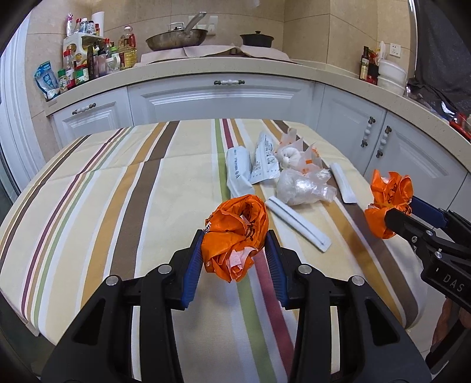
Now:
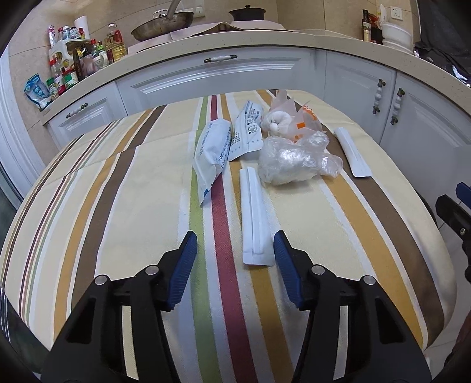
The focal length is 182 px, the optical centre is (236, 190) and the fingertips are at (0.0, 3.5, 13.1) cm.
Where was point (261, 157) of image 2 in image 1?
[279, 184]
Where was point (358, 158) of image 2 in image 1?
[348, 188]
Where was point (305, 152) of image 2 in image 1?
[313, 183]
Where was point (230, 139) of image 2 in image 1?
[250, 165]
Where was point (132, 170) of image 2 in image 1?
[160, 181]
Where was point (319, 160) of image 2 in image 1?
[322, 189]
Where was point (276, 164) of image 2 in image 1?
[293, 190]
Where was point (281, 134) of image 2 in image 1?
[291, 166]
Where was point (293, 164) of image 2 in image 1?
[305, 191]
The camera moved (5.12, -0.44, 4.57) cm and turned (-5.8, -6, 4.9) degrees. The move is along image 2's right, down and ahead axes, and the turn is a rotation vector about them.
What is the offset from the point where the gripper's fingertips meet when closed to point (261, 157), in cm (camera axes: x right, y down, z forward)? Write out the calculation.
In image 1: (279, 184)
Lens distortion: small
With the camera's turn undone = (279, 184) rotated by (5.8, 6, -4.9) degrees = (299, 160)
Shift in x = 299 − 261 = 38 px
Pixels from centre = 299 − 236 = 63 px
Depth = (focal length × move right − pixels from centre × move ahead) / shift = (182 × 5.12 − 63 × 4.57) / 38 = (931.84 − 287.91) / 38 = 643.93 / 38 = 16.9 cm
Right of the camera = (x − centre x) × depth / focal length = (261 − 236) × 16.9 / 182 = 2.3 cm
Down from the camera = (y − centre y) × depth / focal length = (157 − 190) × 16.9 / 182 = -3.1 cm
From the fingertips = (right, down, depth) − fingertips = (2.3, -3.1, 16.9) − (0.0, 3.5, 13.1) = (2.3, -6.6, 3.8) cm
Between the fingers? no
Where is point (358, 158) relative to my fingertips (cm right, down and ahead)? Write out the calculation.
In image 1: (348, 188)
Lens distortion: large, but it mostly cancels out here
With the camera's turn undone = (348, 188) rotated by (5.8, 6, -4.9) degrees = (376, 157)
Shift in x = 376 − 358 = 18 px
Pixels from centre = 376 − 236 = 140 px
Depth = (focal length × move right − pixels from centre × move ahead) / shift = (182 × 5.12 − 140 × 4.57) / 18 = (931.84 − 639.8) / 18 = 292.04 / 18 = 16.2 cm
Right of the camera ≈ 13.2 cm
Down from the camera ≈ -3.4 cm
From the fingertips = (right, down, depth) − fingertips = (13.2, -3.4, 16.2) − (0.0, 3.5, 13.1) = (13.2, -6.9, 3.1) cm
Between the fingers? no
